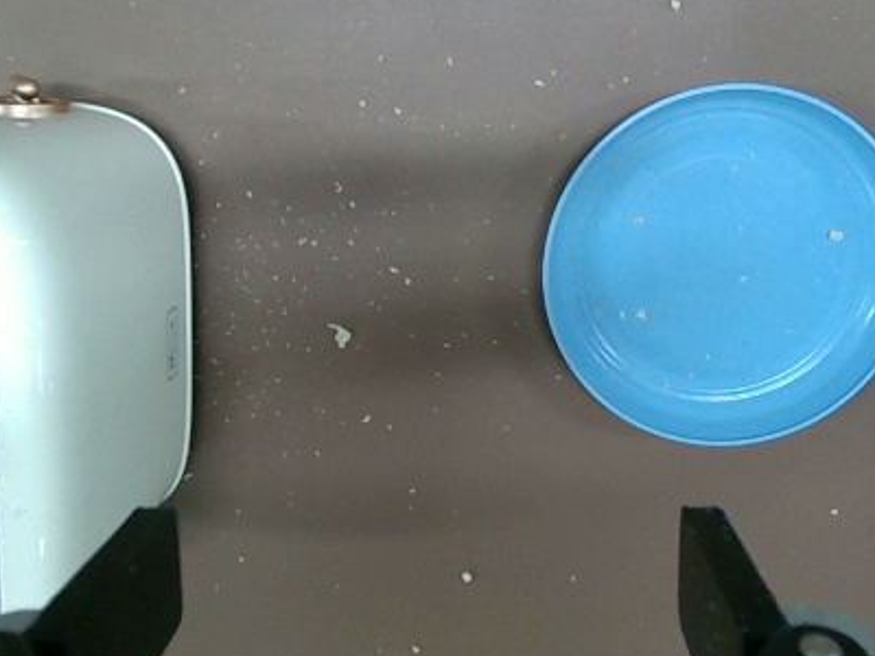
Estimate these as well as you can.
To spot the plate at 733,254 near the end of an edge-to-edge sweep of the photo, should the sweep begin at the left or right edge?
A. left
B. right
Answer: A.
Which way should the camera turn, left or right, for the plate at 733,254 to leave the frame before whatever is at the centre of the current view does?
A. right
B. left
Answer: B.
